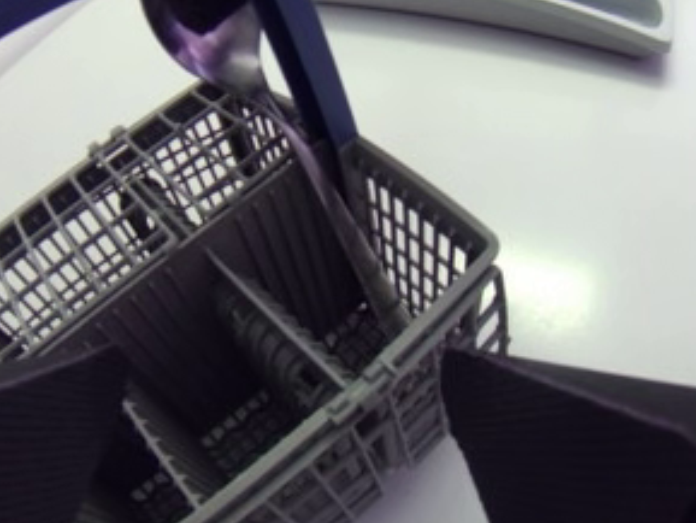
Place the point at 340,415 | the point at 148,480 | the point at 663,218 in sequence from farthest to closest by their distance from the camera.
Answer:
1. the point at 663,218
2. the point at 148,480
3. the point at 340,415

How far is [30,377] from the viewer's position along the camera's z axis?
6.6 centimetres

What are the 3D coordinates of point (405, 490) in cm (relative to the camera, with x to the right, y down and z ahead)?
(2.7, 10.1, 22.5)

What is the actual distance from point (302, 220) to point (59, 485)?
13.8 centimetres

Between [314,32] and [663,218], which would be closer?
[314,32]

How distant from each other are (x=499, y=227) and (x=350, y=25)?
0.827ft

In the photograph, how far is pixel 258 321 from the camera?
0.174 m

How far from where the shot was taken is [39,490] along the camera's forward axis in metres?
0.067

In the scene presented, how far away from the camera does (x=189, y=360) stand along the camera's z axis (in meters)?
0.194

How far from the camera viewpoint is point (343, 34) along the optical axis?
1.442ft

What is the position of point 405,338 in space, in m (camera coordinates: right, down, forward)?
(0.015, 0.020, 0.139)

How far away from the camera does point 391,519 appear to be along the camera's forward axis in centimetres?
21.8

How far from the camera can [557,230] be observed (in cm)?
29.2

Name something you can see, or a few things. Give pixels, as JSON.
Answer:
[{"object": "spoon", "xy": [220, 39]}]

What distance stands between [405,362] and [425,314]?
1.4 centimetres

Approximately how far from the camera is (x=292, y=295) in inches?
8.65

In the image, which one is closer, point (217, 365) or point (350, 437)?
point (350, 437)

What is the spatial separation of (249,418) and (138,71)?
0.368m
